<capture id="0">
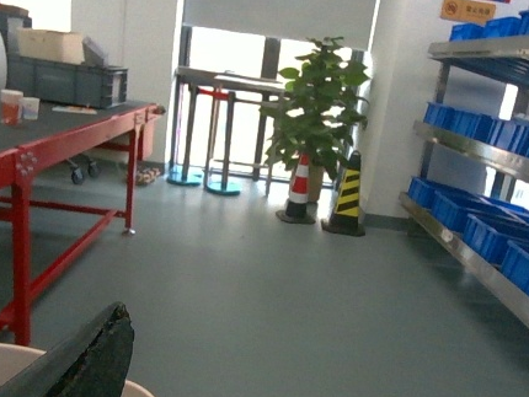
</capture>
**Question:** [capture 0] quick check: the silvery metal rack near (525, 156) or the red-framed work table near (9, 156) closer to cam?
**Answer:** The red-framed work table

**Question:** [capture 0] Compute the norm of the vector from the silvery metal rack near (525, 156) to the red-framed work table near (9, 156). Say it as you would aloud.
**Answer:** Two hundred twenty-three centimetres

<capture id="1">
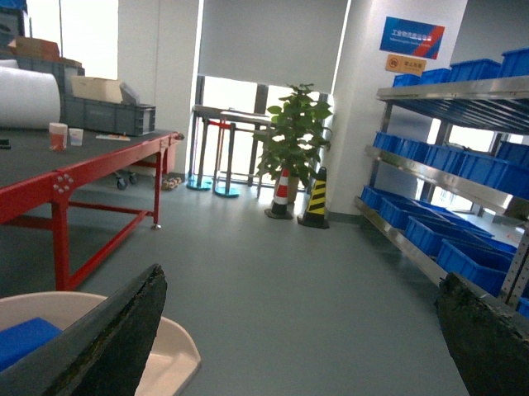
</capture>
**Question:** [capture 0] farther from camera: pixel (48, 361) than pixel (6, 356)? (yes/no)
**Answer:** No

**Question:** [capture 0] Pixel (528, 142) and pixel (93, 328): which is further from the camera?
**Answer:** Pixel (528, 142)

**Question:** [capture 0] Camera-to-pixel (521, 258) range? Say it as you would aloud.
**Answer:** Two hundred twenty-eight centimetres

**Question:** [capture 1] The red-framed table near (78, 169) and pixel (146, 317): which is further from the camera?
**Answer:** The red-framed table near (78, 169)

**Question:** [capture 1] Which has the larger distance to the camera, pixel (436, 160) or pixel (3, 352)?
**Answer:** Pixel (436, 160)

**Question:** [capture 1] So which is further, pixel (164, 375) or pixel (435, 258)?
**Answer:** Pixel (435, 258)

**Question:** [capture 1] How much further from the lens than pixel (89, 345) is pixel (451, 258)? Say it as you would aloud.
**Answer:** One hundred ninety-nine centimetres

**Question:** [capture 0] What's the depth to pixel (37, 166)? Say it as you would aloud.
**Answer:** One hundred seventy-nine centimetres

